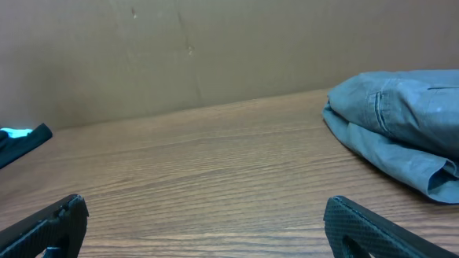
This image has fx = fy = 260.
[request] how far in front of the tool tip is the grey cloth at pixel <391, 109>, along the approach
[inches] Use a full sentence.
[reply] Along the gripper's pointing direction, the grey cloth at pixel <391, 109> lies ahead of the fingertips by 8.7 in.
[request] Quick one: lateral offset from the jaws to the grey cloth at pixel <391, 109> in inches? Use a full sentence.
[reply] The lateral offset of the grey cloth at pixel <391, 109> from the gripper fingertips is 9.2 in right.
